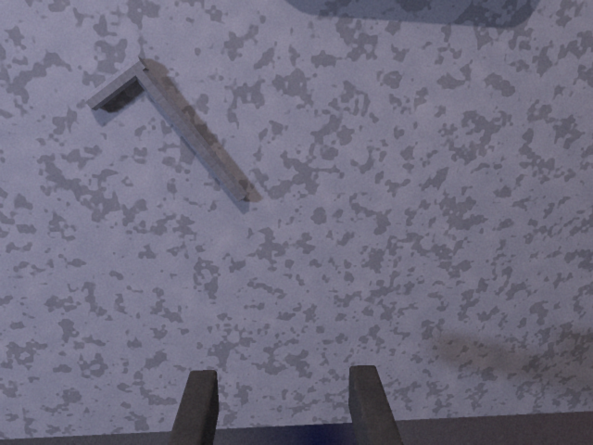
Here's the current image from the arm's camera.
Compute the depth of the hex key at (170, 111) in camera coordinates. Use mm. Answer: I'd estimate 131 millimeters.
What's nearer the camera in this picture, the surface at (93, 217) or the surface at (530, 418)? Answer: The surface at (93, 217) is in front.
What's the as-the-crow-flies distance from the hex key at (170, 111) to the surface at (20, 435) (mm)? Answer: About 133 millimeters, straight-line.
